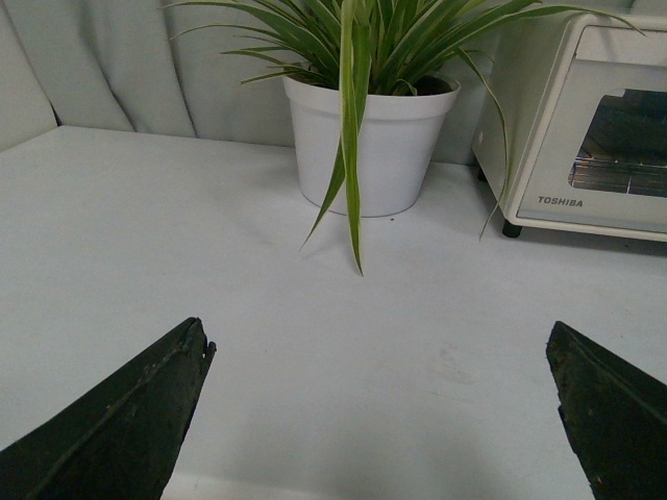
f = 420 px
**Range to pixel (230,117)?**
23.6 in or so.

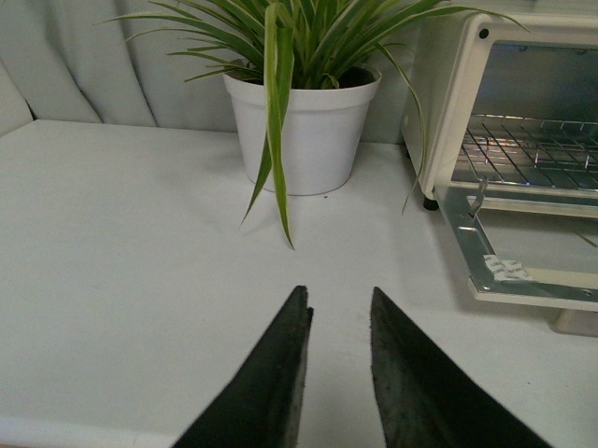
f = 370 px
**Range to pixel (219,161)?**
21.1 in or so.

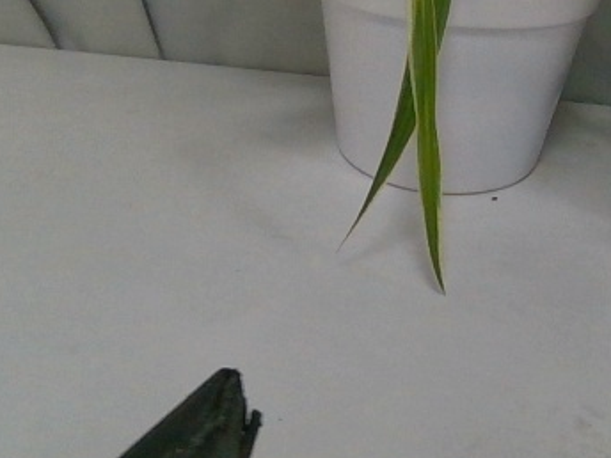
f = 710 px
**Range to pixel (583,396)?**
11.6 in or so.

